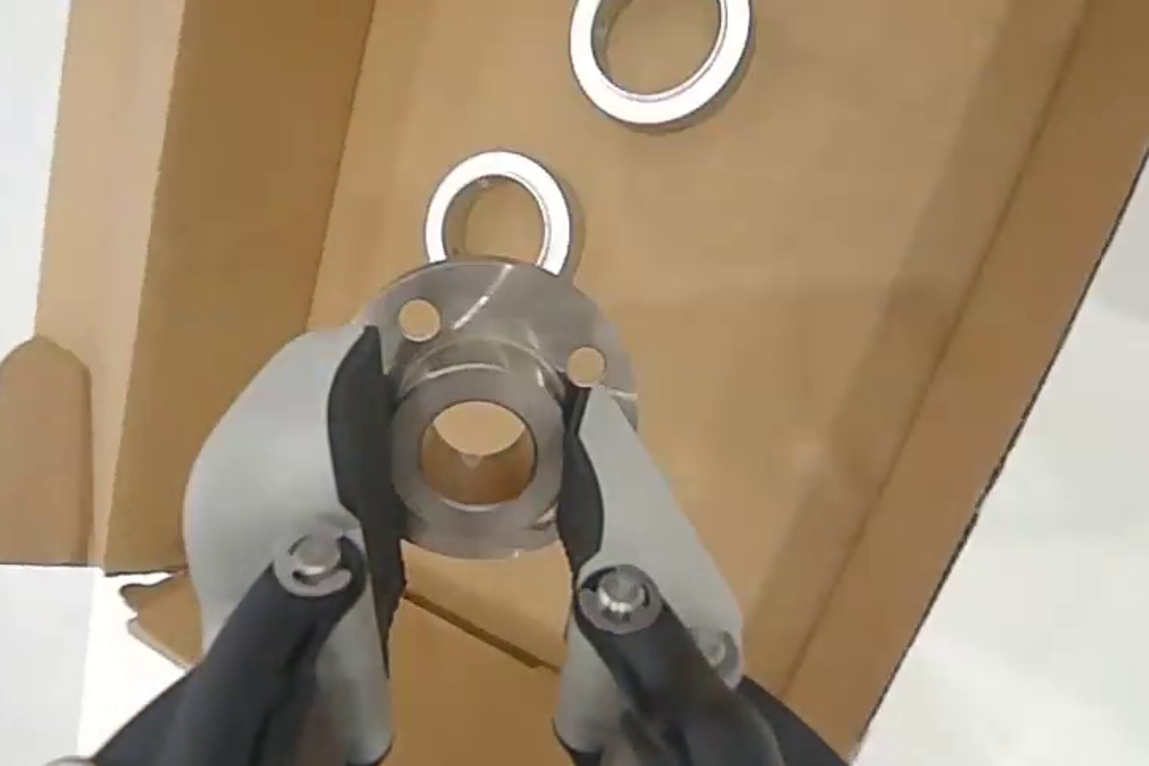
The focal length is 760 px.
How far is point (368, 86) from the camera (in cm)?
26.3
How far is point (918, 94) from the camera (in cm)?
18.9
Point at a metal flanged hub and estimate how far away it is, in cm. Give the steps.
Pixel: (468, 332)
Edge pixels: (488, 260), (529, 549)
Apparent span = √((529 − 488)² + (549 − 260)²) = 292 px
Real span ≈ 5.1 cm
Depth = focal length × real span ÷ apparent span = 760 × 5.1 ÷ 292 = 13.3 cm
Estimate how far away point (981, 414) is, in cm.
16.0
